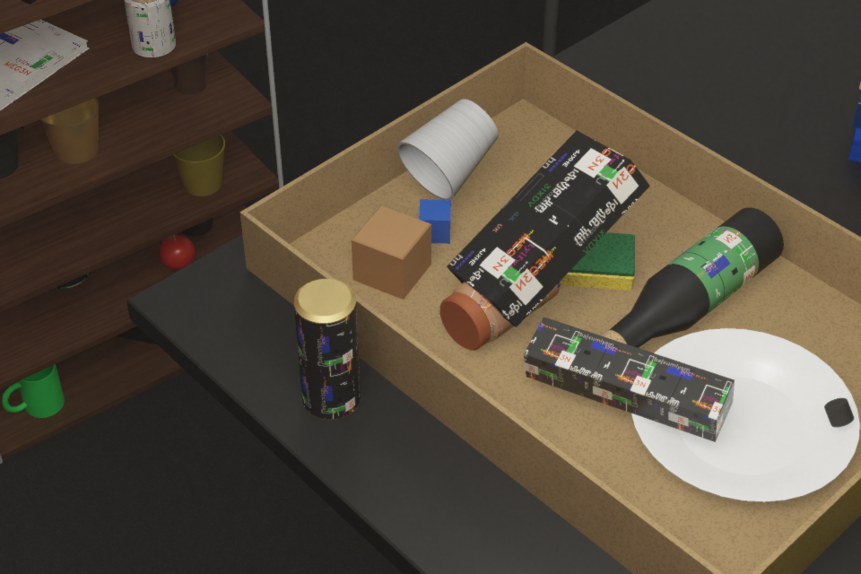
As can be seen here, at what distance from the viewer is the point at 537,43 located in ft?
10.717

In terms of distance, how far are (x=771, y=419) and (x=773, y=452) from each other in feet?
0.126

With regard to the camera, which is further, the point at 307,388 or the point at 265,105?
the point at 265,105

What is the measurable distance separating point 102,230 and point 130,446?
1.194 ft

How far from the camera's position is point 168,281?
1.490 metres

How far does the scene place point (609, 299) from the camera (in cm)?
146.9

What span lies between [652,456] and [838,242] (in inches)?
11.66

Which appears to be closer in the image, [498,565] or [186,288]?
[498,565]

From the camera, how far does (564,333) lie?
1.350 meters

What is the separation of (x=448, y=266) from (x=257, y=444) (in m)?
1.126

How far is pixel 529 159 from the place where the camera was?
161.9cm

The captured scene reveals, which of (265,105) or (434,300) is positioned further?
(265,105)

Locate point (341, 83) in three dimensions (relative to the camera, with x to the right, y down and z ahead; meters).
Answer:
(-0.187, -0.426, 3.163)

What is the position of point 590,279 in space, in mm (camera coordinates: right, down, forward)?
(156, -7, 1470)

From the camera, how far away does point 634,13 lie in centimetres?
181.9

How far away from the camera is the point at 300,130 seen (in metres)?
3.053

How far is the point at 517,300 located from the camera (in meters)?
1.367

